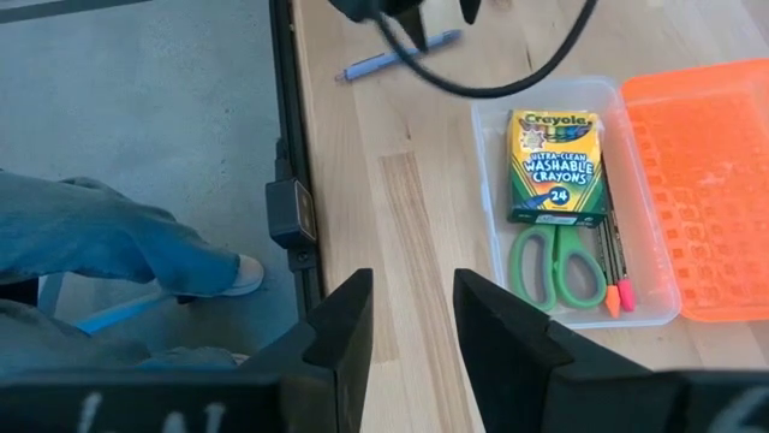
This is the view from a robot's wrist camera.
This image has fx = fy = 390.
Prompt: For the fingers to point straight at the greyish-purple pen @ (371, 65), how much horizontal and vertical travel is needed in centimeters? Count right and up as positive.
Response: (-2.4, 6.1)

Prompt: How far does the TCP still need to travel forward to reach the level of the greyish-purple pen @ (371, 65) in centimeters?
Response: 32.9

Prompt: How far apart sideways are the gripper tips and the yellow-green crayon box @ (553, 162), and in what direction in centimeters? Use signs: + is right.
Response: 12.9

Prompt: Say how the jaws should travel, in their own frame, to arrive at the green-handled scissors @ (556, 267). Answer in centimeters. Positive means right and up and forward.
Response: (13.3, -9.7, 19.3)

